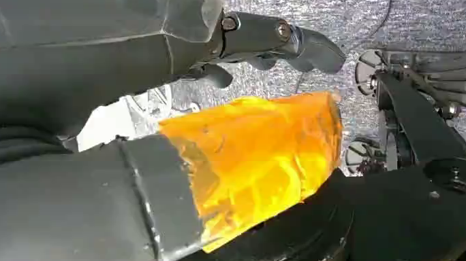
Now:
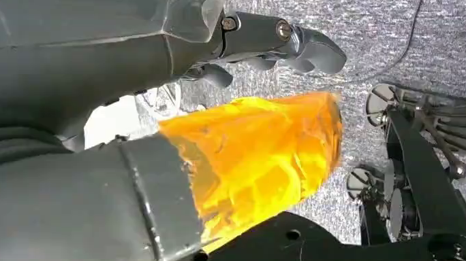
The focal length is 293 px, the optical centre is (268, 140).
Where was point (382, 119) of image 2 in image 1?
[372, 84]
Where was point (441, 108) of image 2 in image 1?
[430, 65]
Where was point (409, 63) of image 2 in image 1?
[392, 25]
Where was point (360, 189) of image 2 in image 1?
[359, 163]
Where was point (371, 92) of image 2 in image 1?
[358, 60]
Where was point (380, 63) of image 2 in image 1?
[364, 30]
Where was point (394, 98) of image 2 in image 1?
[381, 63]
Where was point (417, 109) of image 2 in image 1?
[406, 67]
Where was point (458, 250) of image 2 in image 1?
[455, 173]
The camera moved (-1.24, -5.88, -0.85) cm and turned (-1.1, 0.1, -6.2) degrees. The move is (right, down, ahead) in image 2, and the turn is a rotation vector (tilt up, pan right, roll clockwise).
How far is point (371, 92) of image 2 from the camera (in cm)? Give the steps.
In image 1: (358, 60)
Lens distortion: small
Corrected for the turn = (358, 60) rotated by (1.1, -0.1, 6.2) degrees = (366, 64)
Disparity in y = 64 − 92 = -28 px
Pixels from centre = 64 − 140 = -76 px
Depth = (focal length × move down − pixels from centre × move ahead) ÷ disparity = (293 × (-5.88) − (-76) × (-0.85)) ÷ (-28) = (-1722.84 − 64.6) ÷ (-28) = -1787.44 ÷ (-28) = 63.8 cm
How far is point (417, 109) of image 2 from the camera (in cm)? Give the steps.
In image 1: (406, 67)
Lens distortion: small
Corrected for the turn = (406, 67) rotated by (1.1, -0.1, 6.2) degrees = (413, 76)
Disparity in y = 76 − 109 = -33 px
Pixels from centre = 76 − 140 = -64 px
Depth = (focal length × move down − pixels from centre × move ahead) ÷ disparity = (293 × (-5.88) − (-64) × (-0.85)) ÷ (-33) = (-1722.84 − 54.4) ÷ (-33) = -1777.24 ÷ (-33) = 53.9 cm
